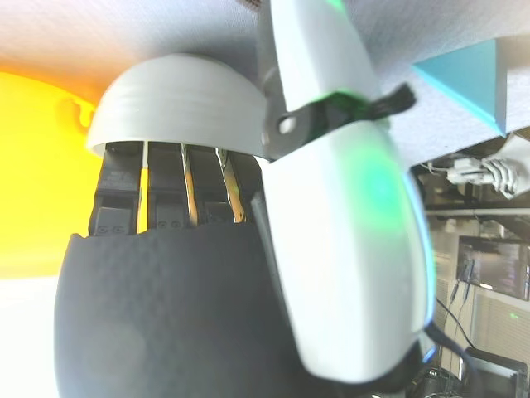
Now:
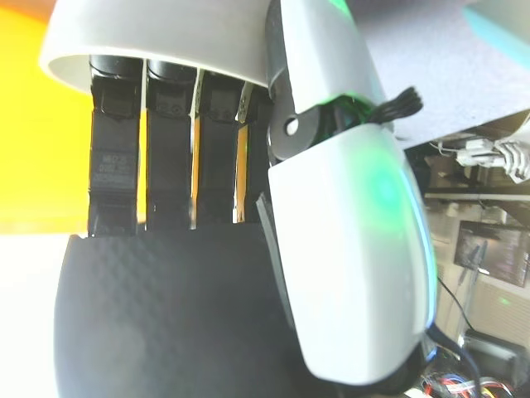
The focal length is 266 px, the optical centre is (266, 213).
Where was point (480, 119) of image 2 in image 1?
[452, 148]
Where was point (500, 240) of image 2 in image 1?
[500, 253]
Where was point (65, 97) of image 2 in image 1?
[74, 150]
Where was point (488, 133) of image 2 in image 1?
[474, 152]
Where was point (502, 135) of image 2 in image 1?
[488, 153]
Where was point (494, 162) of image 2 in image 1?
[484, 179]
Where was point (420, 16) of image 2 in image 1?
[376, 76]
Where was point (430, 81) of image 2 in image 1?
[398, 121]
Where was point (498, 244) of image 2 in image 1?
[498, 258]
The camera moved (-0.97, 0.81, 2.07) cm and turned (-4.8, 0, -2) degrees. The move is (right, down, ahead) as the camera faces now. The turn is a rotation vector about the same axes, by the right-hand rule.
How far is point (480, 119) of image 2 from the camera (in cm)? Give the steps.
In image 1: (452, 148)
Lens distortion: too large to triangulate
Depth ≈ 26.6 cm
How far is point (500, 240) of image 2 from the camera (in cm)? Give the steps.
In image 1: (500, 253)
Lens distortion: too large to triangulate
Depth ≈ 189.8 cm
